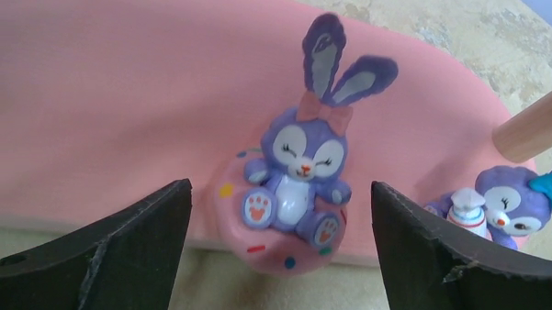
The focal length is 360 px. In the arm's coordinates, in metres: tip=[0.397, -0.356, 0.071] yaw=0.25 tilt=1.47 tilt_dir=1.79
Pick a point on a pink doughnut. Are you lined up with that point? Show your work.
Pink doughnut: pixel (264, 246)
Where the gripper would land if lowered vertically: (280, 190)
Offset right in the image ≈ -0.003 m
Offset up in the image ≈ -0.021 m
Image right, in the arm's axes = (cos(yaw), sin(yaw)) = (cos(0.25), sin(0.25)) = (0.969, 0.247)
Image up, in the arm's axes = (-sin(yaw), cos(yaw)) = (-0.247, 0.969)
Move = offset right * image right + offset up * image up = -0.003 * (0.969, 0.247) + (-0.021) * (-0.247, 0.969) = (0.002, -0.021) m
Goal = tip + move = (0.397, -0.356) + (0.002, -0.021) = (0.399, -0.377) m
Distance to move = sqrt(0.002^2 + (-0.021)^2) = 0.021 m
Lined up (within 0.02 m)? 0.021 >= 0.02, so no
